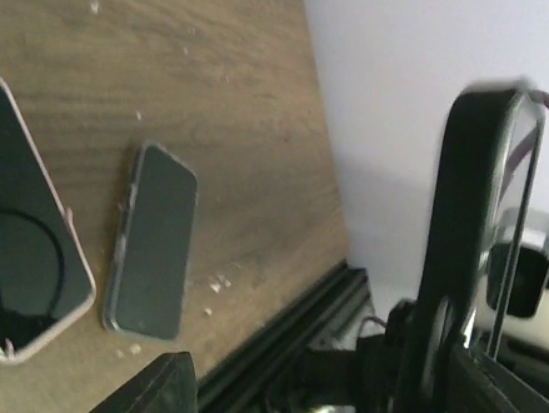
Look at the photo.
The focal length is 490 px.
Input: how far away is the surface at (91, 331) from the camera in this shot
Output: 33.6 centimeters.
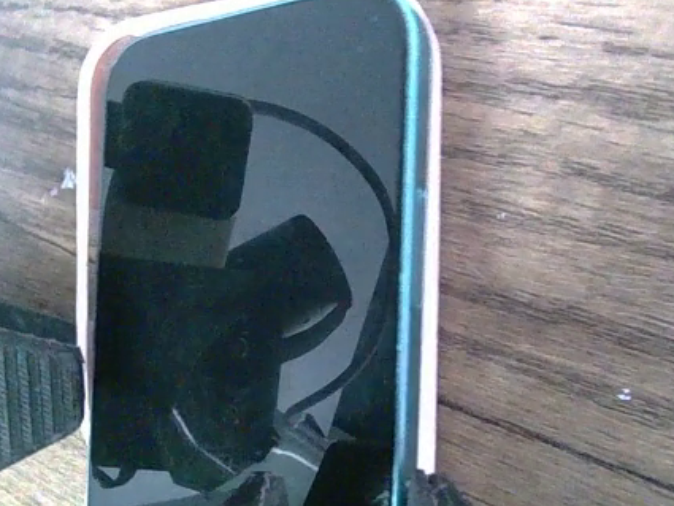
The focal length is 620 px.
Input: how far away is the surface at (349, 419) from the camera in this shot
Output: 10.2 centimeters.
